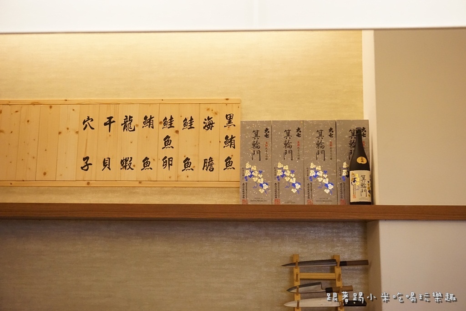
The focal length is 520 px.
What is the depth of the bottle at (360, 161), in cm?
263.0
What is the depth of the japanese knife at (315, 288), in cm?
265.0
